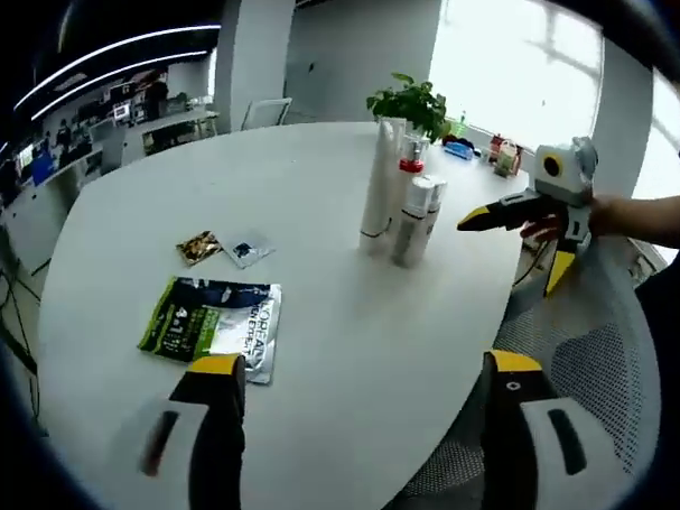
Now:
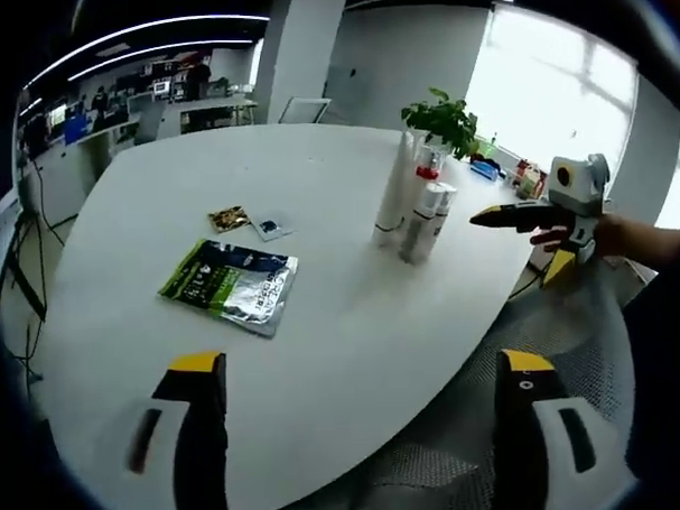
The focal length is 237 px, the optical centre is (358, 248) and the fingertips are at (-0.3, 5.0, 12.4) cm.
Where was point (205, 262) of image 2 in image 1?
[180, 305]
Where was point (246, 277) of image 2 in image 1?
[228, 316]
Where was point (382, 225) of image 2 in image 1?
[369, 231]
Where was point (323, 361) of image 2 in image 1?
[331, 399]
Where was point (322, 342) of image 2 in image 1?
[326, 378]
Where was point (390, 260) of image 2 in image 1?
[382, 267]
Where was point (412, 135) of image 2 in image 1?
[390, 125]
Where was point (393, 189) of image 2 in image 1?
[377, 190]
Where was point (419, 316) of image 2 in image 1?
[423, 326]
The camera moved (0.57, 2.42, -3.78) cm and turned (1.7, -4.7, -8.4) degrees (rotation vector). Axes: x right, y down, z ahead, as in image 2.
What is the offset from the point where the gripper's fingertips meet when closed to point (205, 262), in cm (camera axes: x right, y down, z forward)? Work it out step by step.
In image 1: (180, 305)
Lens distortion: too large to triangulate
Estimated depth: about 26.7 cm
Right of the camera: about -20.3 cm
Down from the camera: about 1.9 cm
From the fingertips = (right, down, depth) - fingertips = (-20.3, 1.9, 26.7) - (-0.3, 5.0, 12.4) = (-20.0, -3.1, 14.3) cm
Would closing now pinch that exact spot? no
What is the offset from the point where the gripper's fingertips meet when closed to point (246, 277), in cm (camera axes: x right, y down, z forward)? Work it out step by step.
In image 1: (228, 316)
Lens distortion: too large to triangulate
Estimated depth: about 26.5 cm
Right of the camera: about -13.6 cm
Down from the camera: about 3.5 cm
From the fingertips = (right, down, depth) - fingertips = (-13.6, 3.5, 26.5) - (-0.3, 5.0, 12.4) = (-13.3, -1.5, 14.1) cm
Would closing now pinch that exact spot? no
